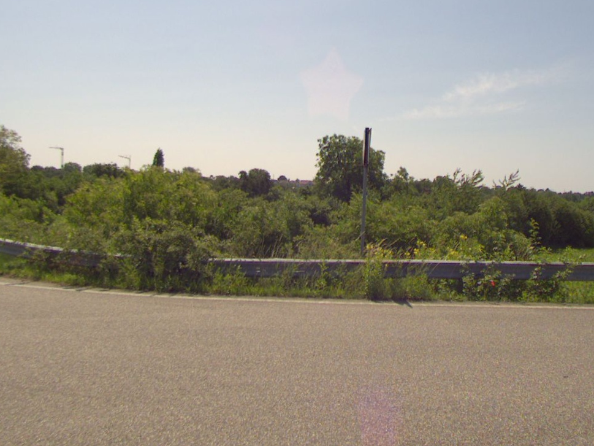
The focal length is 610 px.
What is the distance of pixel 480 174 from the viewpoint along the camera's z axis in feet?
207

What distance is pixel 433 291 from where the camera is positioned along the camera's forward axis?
9.58m

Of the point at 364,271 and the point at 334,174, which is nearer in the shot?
the point at 364,271

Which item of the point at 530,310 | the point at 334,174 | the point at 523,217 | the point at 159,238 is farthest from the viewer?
the point at 334,174

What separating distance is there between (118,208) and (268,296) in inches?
348

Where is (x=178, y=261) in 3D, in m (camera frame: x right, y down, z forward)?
(-2.03, 0.64, 10.49)

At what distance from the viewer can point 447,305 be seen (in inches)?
344

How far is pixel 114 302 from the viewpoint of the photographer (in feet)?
29.4

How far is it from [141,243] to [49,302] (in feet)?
6.93

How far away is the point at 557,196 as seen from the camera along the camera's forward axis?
78328mm

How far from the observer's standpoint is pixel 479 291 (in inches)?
389

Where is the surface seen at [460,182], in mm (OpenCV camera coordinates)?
(18158, -4306, 67114)

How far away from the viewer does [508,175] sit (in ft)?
222

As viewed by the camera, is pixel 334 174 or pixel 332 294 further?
pixel 334 174

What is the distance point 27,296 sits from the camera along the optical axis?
9438 mm

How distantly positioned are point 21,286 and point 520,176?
215 feet

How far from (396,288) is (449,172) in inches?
2212

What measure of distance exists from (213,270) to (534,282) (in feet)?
17.9

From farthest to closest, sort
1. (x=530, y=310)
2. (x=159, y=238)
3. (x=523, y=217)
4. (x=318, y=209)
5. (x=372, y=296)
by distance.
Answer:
(x=523, y=217), (x=318, y=209), (x=159, y=238), (x=372, y=296), (x=530, y=310)

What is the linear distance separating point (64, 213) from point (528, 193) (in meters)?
65.2

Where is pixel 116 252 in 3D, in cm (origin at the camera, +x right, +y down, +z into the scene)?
(-317, 49, 1080)

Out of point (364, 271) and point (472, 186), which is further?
point (472, 186)

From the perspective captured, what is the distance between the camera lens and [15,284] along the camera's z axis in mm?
10699
